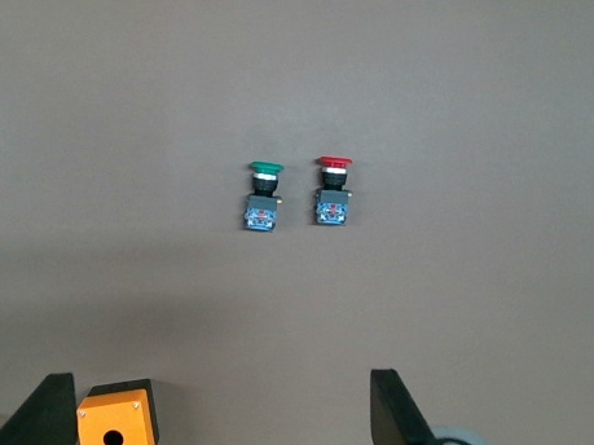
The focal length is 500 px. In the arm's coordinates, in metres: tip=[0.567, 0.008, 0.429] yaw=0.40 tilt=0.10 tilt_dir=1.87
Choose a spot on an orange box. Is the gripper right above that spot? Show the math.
Orange box: pixel (117, 414)
Going straight down, the gripper lands at: (241, 240)
Error right in the picture ≈ -0.138 m
Error up in the picture ≈ -0.185 m
Picture right, in the arm's axes = (cos(yaw), sin(yaw)) = (cos(0.40), sin(0.40)) = (0.921, 0.389)
Picture up, in the arm's axes = (-sin(yaw), cos(yaw)) = (-0.389, 0.921)
Move = error right × picture right + error up × picture up = -0.138 × (0.921, 0.389) + (-0.185) × (-0.389, 0.921) = (-0.055, -0.224) m
Goal = tip + move = (0.567, 0.008) + (-0.055, -0.224) = (0.512, -0.216) m
Length of the move = √((-0.055)² + (-0.224)²) = 0.231 m
Lined up (within 0.02 m)? 0.231 ≥ 0.02, so no
